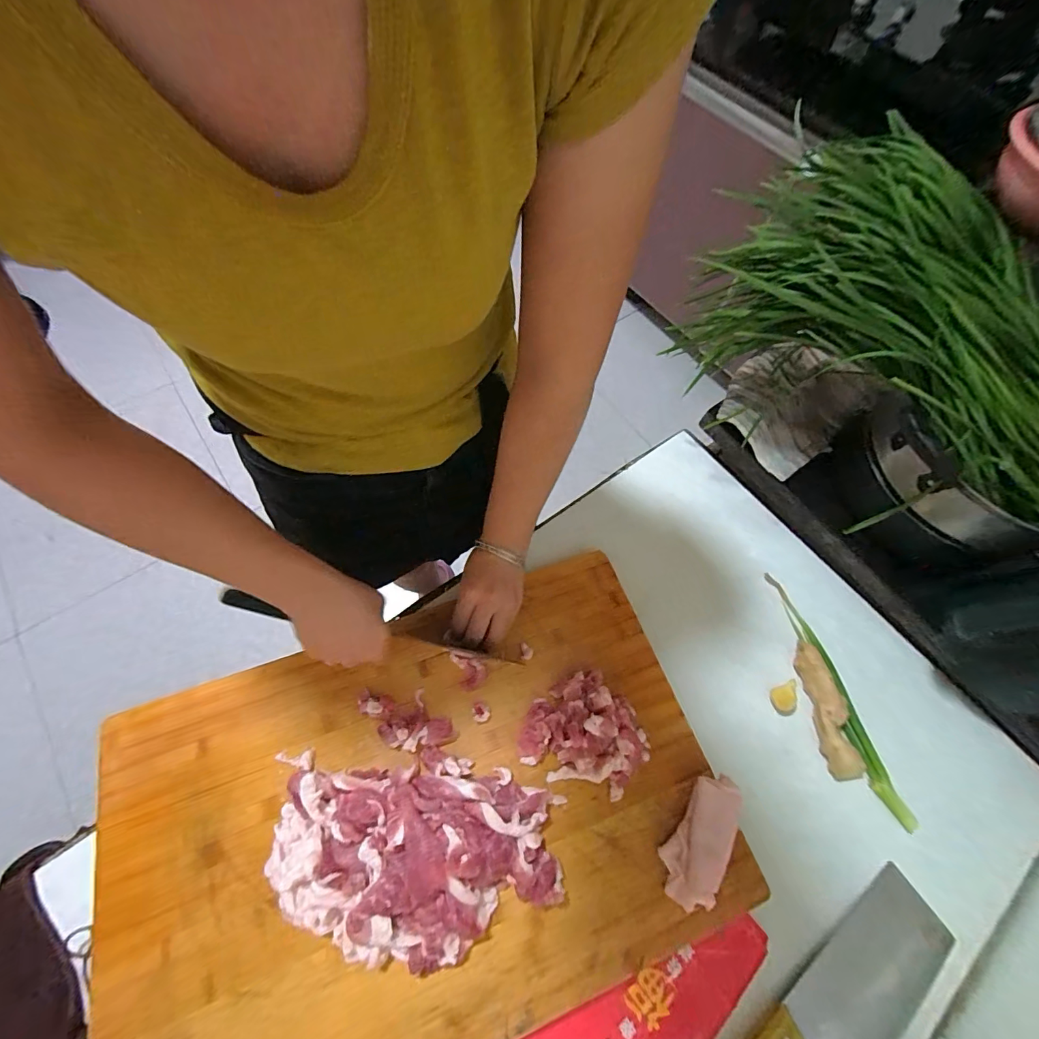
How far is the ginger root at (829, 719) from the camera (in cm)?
49.8
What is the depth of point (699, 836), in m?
0.409
